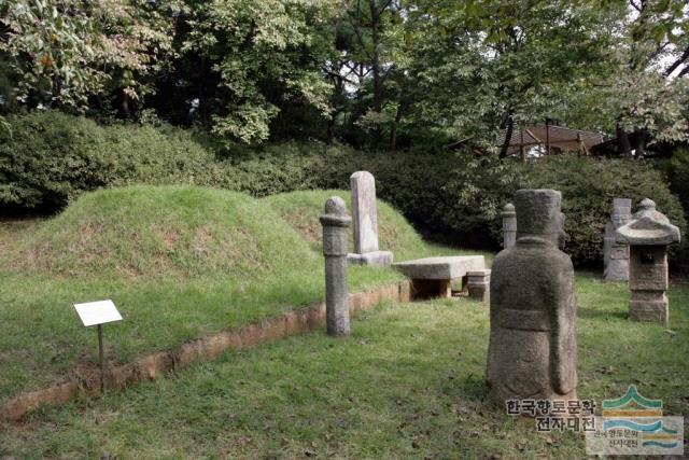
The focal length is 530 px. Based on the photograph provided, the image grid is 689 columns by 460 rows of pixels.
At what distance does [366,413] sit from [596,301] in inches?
241

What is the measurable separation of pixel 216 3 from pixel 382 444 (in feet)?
45.6

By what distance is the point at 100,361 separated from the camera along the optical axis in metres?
4.41

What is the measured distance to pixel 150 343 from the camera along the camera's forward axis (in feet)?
16.6

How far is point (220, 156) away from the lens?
1546 cm

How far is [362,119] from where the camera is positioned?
17922 millimetres

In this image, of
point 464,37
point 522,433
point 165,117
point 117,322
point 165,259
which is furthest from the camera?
point 165,117

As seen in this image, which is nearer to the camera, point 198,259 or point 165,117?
point 198,259

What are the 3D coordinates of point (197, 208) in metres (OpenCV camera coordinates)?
(-2.45, -0.36, 8.82)

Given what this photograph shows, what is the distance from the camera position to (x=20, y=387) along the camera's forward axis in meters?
4.05

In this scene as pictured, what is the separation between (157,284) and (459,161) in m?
10.4

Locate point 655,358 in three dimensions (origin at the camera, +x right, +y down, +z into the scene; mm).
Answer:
(3268, 1348, 5562)

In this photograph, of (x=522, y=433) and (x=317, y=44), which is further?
(x=317, y=44)

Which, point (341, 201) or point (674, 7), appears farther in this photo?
point (341, 201)

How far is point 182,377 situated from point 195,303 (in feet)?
5.26

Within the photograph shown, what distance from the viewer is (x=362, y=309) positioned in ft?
25.1

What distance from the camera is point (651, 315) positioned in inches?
287

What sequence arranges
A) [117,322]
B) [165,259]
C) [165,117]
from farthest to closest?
1. [165,117]
2. [165,259]
3. [117,322]

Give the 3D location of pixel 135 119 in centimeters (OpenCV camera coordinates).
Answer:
(-637, -337, 1608)

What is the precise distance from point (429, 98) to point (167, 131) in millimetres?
7430

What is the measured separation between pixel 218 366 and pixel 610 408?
3.48 meters

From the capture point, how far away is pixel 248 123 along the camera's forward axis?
1546cm

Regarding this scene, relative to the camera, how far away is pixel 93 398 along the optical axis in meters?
4.35
